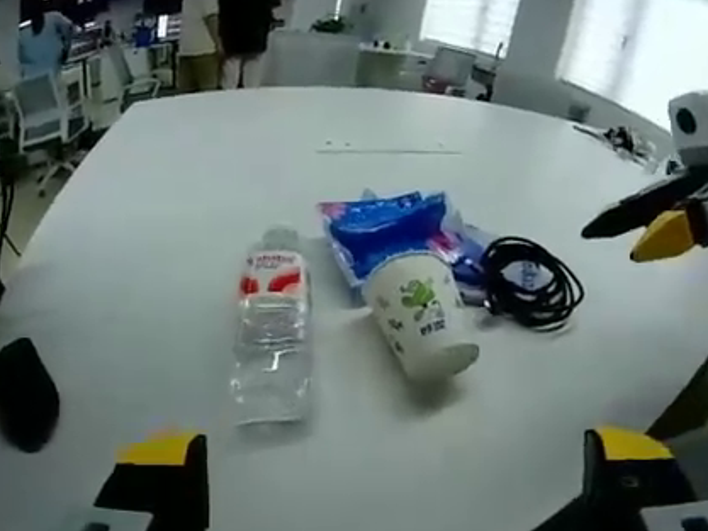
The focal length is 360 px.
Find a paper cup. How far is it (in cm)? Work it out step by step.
Location: (413, 296)
Edge pixels: (395, 258), (452, 374)
Span in pixels = √((452 − 395)² + (374 − 258)²) = 129 px
Physical span ≈ 9.2 cm
Depth = focal length × physical span ÷ span in pixels = 360 × 9.2 ÷ 129 = 25.7 cm
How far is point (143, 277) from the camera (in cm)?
27.9
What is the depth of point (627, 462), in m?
0.071
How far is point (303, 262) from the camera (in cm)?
26.0
